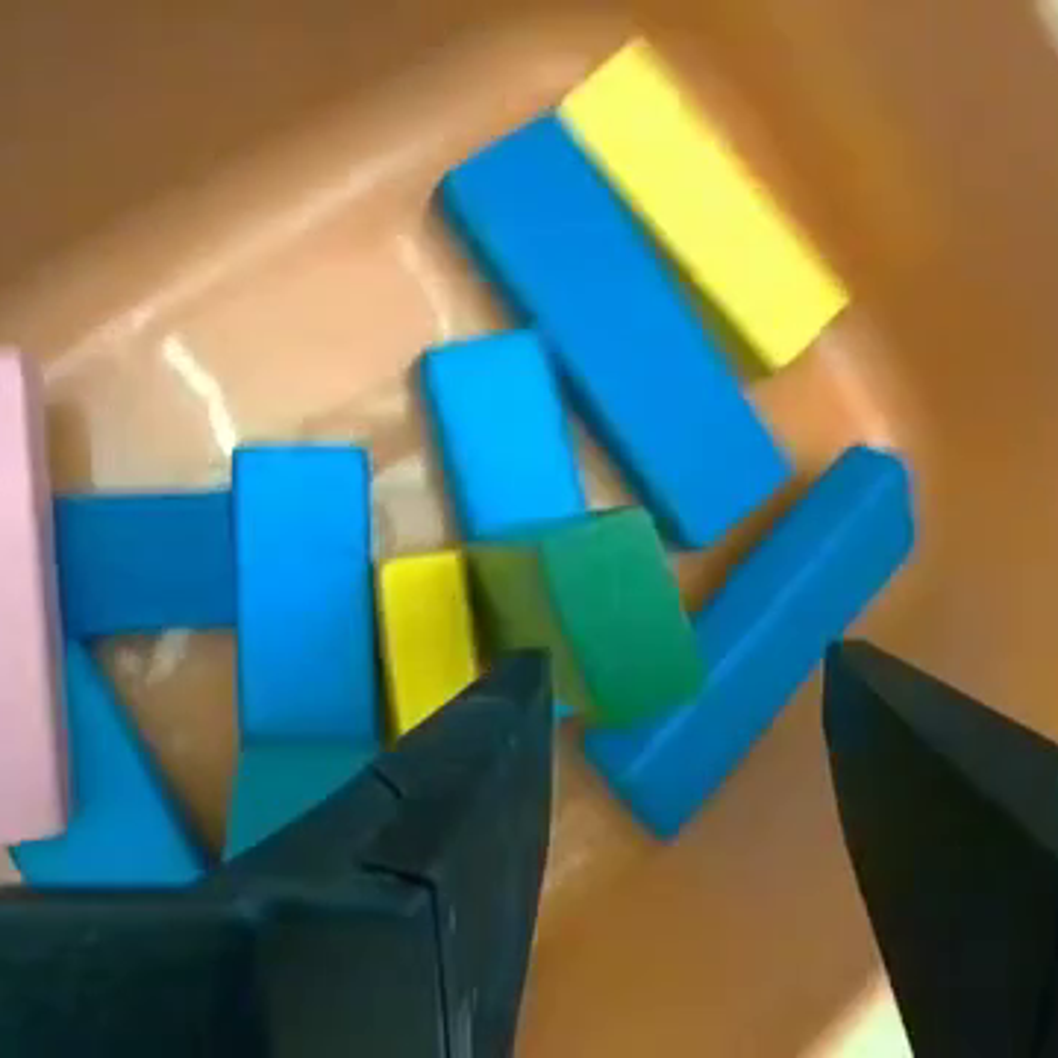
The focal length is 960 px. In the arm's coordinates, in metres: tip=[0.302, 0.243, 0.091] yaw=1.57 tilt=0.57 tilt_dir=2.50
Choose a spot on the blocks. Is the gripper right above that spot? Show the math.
Blocks: pixel (524, 559)
Spot straight below the gripper: (607, 693)
Offset right in the image ≈ -0.010 m
Offset up in the image ≈ 0.019 m
Image right, in the arm's axes = (cos(yaw), sin(yaw)) = (cos(1.57), sin(1.57)) = (0.001, 1.000)
Image up, in the arm's axes = (-sin(yaw), cos(yaw)) = (-1.000, 0.001)
Move = offset right · image right + offset up · image up = -0.010 · (0.001, 1.000) + 0.019 · (-1.000, 0.001) = (-0.019, -0.010) m
New position = tip + move = (0.302, 0.243) + (-0.019, -0.010) = (0.283, 0.233) m
Distance to move = √((-0.019)² + (-0.010)²) = 0.021 m
Lined up (within 0.02 m)? 0.021 ≥ 0.02, so no
